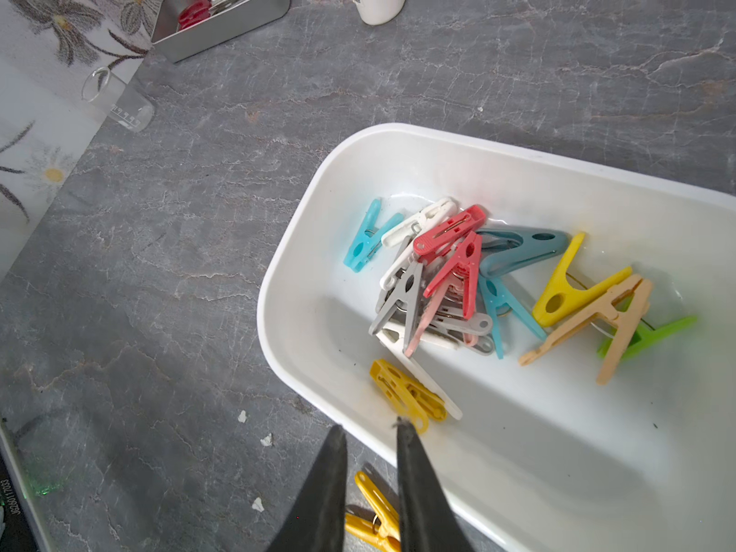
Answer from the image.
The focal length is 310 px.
What's the depth of the yellow clothespin at [406, 393] in this frame?

19.6 cm

Camera distance of point [287, 361]?

18.8 cm

I'd like the distance from the camera to point [585, 419].

18.0 cm

